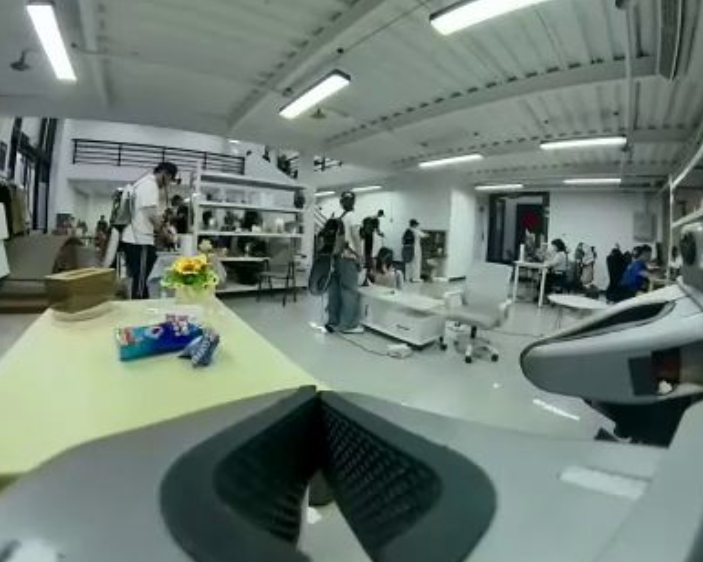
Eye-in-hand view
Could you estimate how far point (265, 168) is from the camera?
~16.5 ft.
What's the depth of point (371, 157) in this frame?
~16.5 ft.
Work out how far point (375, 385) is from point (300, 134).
~14.5 ft.
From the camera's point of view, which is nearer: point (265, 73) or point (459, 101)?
Point (265, 73).
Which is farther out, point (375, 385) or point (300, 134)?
Point (300, 134).
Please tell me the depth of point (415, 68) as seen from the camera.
~8.1 ft.
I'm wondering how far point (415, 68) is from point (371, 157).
~8.4 ft.
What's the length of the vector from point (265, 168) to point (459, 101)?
~12.2 ft.
